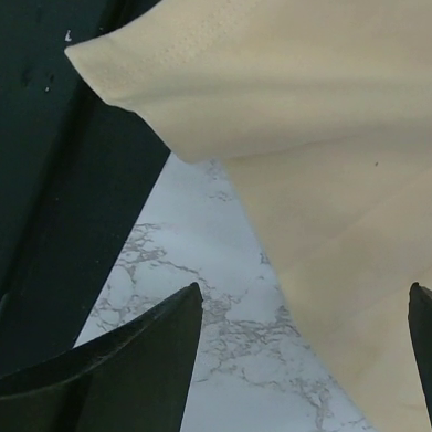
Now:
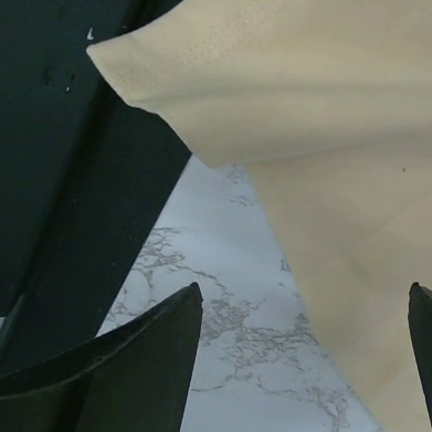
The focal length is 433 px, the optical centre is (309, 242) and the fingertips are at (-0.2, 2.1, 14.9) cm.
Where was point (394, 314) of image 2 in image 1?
[372, 304]
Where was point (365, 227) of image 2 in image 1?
[341, 220]
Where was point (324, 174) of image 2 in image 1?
[299, 168]
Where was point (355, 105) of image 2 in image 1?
[326, 102]
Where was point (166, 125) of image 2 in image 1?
[144, 123]
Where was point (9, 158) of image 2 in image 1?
out of view
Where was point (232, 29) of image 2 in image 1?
[207, 29]
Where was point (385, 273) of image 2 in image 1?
[361, 264]
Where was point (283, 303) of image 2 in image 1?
[264, 295]
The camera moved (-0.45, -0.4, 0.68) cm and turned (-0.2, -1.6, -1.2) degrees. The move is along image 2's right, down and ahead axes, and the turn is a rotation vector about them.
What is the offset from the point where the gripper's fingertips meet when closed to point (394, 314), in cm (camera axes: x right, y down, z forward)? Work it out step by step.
In image 1: (372, 304)
Lens distortion: small, but there's too little parallax to triangulate reliably
Depth by eye ≈ 22.4 cm
Right of the camera = (x − centre x) × depth / focal length = (394 − 309) × 22.4 / 433 = 4.4 cm
Down from the camera = (y − centre y) × depth / focal length = (314 − 242) × 22.4 / 433 = 3.7 cm
From the fingertips = (right, down, depth) − fingertips = (4.4, 3.7, 22.4) − (-0.2, 2.1, 14.9) = (4.6, 1.6, 7.5) cm
Between the fingers? no
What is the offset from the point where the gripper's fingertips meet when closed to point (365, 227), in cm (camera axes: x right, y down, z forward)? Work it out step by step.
In image 1: (341, 220)
Lens distortion: small
Corrected for the turn = (341, 220) rotated by (0.2, 1.6, 1.2) degrees = (354, 219)
Parallax in x = 354 − 365 = -11 px
Pixels from centre = 354 − 309 = 45 px
Depth = (focal length × move right − pixels from centre × move ahead) / parallax = (433 × (-0.45) − 45 × 0.68) / (-11) = (-194.85 − 30.6) / (-11) = -225.45 / (-11) = 20.5 cm
Right of the camera = (x − centre x) × depth / focal length = (365 − 309) × 20.5 / 433 = 2.7 cm
Down from the camera = (y − centre y) × depth / focal length = (227 − 242) × 20.5 / 433 = -0.7 cm
From the fingertips = (right, down, depth) − fingertips = (2.7, -0.7, 20.5) − (-0.2, 2.1, 14.9) = (2.9, -2.8, 5.6) cm
Between the fingers? no
